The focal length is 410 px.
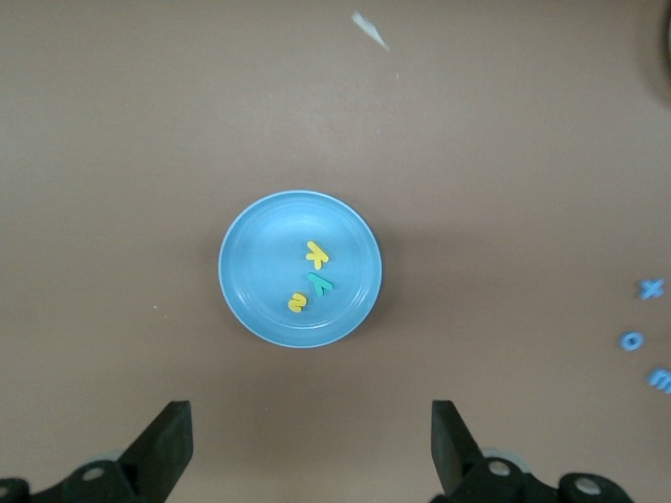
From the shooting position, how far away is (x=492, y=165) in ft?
1.62

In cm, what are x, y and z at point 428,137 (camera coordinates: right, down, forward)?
(10.7, -14.2, 48.7)

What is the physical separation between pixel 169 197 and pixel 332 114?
224mm

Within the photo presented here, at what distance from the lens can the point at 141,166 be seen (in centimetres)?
49.1

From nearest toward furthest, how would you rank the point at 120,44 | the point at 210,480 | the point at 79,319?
the point at 120,44
the point at 79,319
the point at 210,480

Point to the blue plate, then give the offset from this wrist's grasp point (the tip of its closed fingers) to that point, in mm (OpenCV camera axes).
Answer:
(263, 274), offset (-84, -40, 347)

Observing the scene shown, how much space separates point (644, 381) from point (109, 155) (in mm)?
760

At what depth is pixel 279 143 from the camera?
0.49 m

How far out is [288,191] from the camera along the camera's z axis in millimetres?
473

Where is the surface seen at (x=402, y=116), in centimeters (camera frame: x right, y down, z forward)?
(7.5, -16.6, 48.2)

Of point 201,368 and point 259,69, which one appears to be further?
point 201,368

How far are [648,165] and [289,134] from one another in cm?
44.0

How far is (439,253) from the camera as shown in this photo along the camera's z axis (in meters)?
0.52

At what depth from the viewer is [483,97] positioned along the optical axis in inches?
18.80

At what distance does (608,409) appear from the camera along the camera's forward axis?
22.10 inches

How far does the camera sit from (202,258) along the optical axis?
51.5 centimetres

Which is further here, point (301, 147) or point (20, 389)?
point (20, 389)

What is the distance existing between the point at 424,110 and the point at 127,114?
1.156 ft
